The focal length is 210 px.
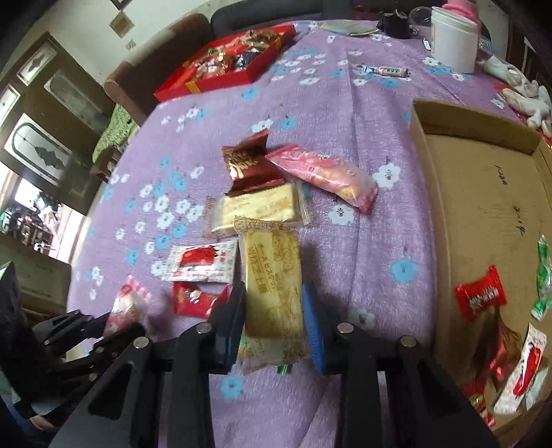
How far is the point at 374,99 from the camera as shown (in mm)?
184

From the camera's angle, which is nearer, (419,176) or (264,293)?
(264,293)

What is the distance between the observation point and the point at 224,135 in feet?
0.798

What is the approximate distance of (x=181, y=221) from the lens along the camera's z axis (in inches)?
8.38

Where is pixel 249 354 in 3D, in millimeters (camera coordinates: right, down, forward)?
(-13, 67, 101)

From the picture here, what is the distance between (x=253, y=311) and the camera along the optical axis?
4.32 inches

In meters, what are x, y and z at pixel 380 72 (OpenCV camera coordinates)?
(0.144, -0.216, 0.199)

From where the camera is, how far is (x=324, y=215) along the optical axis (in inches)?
6.41

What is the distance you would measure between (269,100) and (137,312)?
0.282 metres

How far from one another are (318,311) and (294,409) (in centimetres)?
9.6

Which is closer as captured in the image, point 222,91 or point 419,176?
point 419,176

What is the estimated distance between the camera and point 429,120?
0.138 meters

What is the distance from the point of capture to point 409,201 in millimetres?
138

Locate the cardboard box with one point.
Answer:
(483, 206)

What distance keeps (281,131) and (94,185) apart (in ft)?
10.339

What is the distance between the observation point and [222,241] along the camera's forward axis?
18.6 cm

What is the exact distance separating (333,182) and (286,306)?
92 millimetres

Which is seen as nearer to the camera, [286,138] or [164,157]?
[286,138]

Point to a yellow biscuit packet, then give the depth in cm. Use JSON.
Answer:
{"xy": [272, 275], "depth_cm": 12.2}
